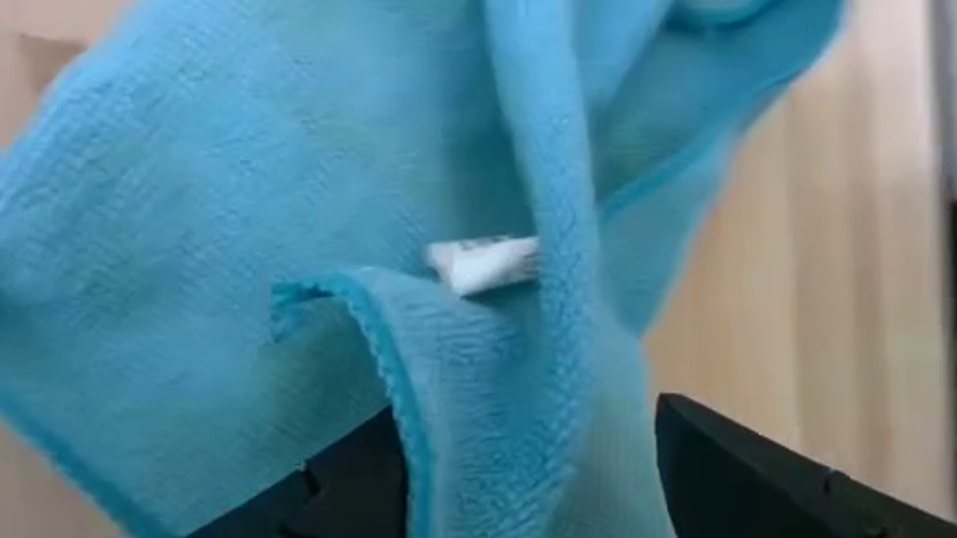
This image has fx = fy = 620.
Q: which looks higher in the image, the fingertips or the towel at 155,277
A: The towel at 155,277
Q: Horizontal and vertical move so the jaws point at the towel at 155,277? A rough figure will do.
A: Left by 6 cm; up by 3 cm
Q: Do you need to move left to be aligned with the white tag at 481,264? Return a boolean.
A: True
